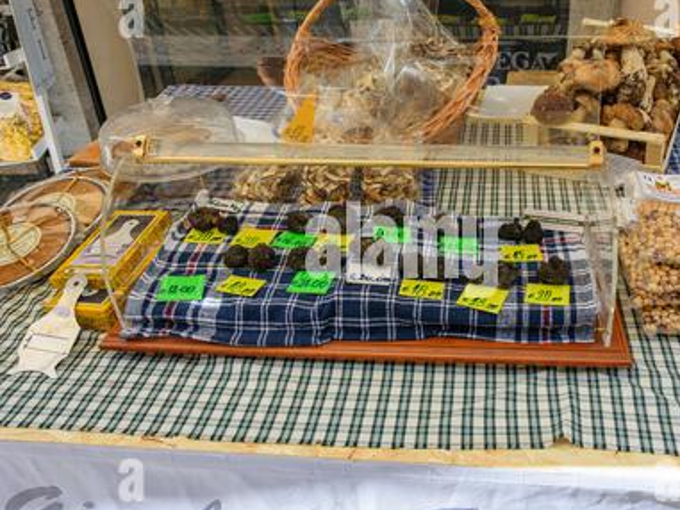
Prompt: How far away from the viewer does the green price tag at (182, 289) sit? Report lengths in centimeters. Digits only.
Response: 138.2

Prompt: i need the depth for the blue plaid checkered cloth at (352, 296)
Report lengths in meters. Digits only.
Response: 1.342

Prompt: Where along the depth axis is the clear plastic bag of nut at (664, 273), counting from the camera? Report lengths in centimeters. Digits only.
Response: 135.0

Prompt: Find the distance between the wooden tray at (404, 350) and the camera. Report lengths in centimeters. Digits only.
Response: 133.8

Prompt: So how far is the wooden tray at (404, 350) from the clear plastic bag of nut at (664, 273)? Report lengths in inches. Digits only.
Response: 15.8

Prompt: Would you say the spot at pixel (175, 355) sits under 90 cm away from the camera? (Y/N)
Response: N.

